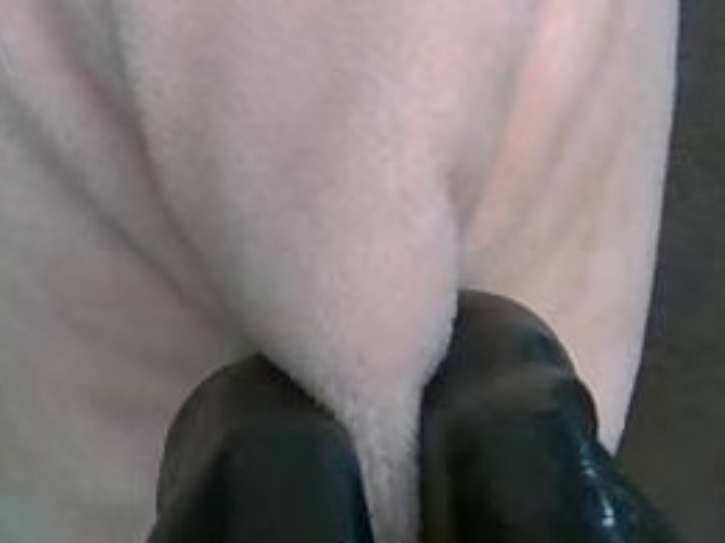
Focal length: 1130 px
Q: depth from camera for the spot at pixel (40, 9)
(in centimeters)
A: ~8.5 centimeters
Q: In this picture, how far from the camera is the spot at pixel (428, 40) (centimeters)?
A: ~7.9 centimeters
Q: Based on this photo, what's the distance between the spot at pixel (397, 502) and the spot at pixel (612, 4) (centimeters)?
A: ~4.7 centimeters
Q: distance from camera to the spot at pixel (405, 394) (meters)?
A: ~0.074 meters
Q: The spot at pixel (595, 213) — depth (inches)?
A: ~4.0 inches
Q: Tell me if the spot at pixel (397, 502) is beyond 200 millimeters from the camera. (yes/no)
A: no
